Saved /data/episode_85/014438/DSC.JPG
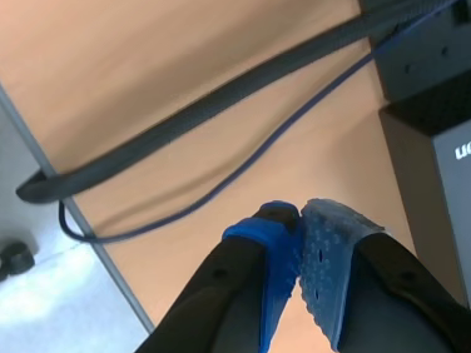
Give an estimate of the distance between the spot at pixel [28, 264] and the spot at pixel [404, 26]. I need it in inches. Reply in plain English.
Close to 40.9 inches.
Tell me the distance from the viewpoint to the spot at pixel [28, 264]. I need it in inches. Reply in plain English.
Its depth is about 44.7 inches.
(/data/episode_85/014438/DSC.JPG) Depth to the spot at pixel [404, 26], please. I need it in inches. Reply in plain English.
Approximately 13.4 inches.
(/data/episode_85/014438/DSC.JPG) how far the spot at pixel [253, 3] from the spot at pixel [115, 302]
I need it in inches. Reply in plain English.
About 42.0 inches, straight-line.
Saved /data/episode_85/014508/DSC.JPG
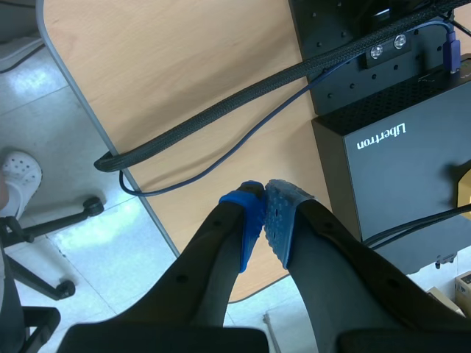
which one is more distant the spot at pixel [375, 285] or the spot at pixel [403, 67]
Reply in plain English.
The more distant is the spot at pixel [403, 67].
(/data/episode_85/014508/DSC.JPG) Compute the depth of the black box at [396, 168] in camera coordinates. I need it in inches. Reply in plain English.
Around 12.9 inches.
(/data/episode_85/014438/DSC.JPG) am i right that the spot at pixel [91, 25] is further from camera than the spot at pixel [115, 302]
no
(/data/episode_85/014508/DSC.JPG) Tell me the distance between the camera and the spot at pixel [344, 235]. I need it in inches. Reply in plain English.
The camera is 3.3 inches from the spot at pixel [344, 235].
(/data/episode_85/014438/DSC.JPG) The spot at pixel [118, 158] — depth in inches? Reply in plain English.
I'd say 12.6 inches.
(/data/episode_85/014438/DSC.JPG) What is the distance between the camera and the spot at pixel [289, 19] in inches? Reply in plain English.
About 13.2 inches from the camera.
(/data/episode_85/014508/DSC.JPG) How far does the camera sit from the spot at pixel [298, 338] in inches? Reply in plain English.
72.6 inches from the camera.
